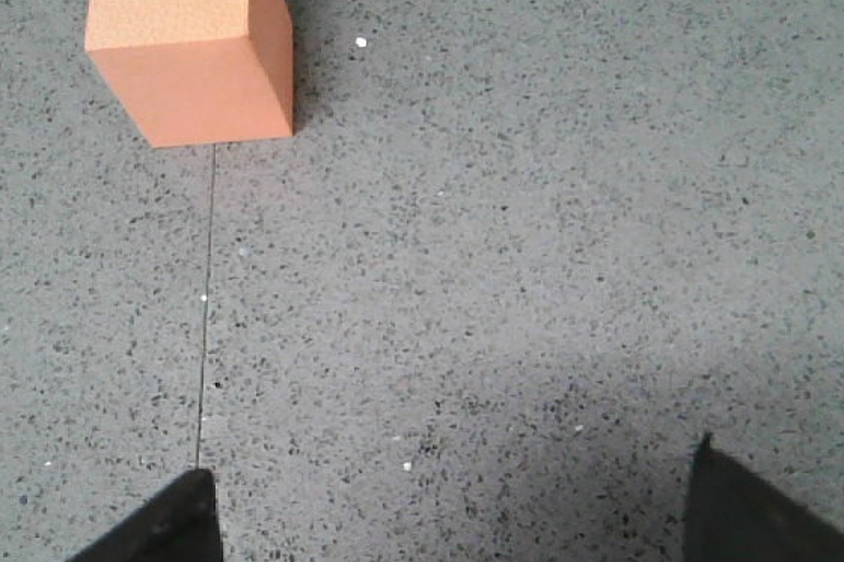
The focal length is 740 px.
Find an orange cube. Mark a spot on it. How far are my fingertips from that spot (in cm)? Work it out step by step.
Where the fingertips would meet: pixel (458, 514), depth ≈ 11.7 cm
Orange cube: pixel (192, 42), depth ≈ 26.4 cm
Forward = object depth - fingertip depth = 26.4 - 11.7 = 14.7 cm
Right of the fingertips ≈ -9.0 cm
Down from the fingertips ≈ -12.7 cm
Total distance = √(forward² + right² + down²) = √(14.7² + (-9.0)² + (-12.7)²) = 21.4 cm
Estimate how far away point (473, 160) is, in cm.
30.9
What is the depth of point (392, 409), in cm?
27.3
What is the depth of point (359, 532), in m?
0.258
